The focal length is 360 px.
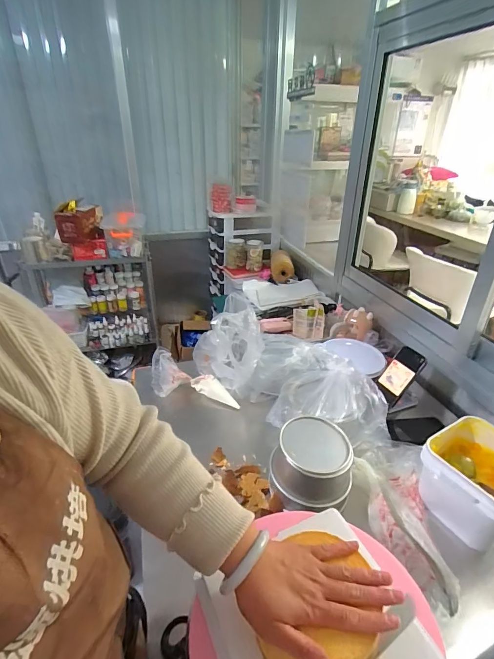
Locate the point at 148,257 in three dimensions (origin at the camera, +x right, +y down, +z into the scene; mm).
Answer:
(-482, -353, 1763)

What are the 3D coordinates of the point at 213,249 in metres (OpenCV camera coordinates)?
(-0.174, -0.412, 1.855)

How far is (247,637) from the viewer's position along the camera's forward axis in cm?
40.8

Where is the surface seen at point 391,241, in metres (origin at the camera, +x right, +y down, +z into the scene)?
(1.033, -0.627, 2.590)

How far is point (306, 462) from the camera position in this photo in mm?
648

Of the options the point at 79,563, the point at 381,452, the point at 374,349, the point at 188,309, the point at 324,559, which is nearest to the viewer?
the point at 79,563

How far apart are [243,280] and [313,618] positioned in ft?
4.596

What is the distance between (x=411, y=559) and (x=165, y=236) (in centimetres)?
192.4

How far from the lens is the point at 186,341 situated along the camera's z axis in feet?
5.746

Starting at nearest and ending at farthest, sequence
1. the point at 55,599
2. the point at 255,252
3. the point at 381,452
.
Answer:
1. the point at 55,599
2. the point at 381,452
3. the point at 255,252

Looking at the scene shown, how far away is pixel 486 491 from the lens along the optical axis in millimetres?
584

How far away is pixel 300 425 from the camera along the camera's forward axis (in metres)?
0.719

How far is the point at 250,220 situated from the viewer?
177.5 centimetres

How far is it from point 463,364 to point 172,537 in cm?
83.0

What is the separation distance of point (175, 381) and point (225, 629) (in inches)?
23.91

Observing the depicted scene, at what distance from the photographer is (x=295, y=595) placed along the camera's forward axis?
14.72 inches

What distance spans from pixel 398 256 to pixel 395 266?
78 millimetres

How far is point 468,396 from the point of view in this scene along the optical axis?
90.8 cm

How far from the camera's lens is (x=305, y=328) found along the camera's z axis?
4.027 feet

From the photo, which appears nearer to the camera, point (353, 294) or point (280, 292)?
point (353, 294)

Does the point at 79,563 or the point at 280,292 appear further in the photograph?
the point at 280,292

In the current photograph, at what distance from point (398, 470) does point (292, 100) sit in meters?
1.718

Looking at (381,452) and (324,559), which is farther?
(381,452)
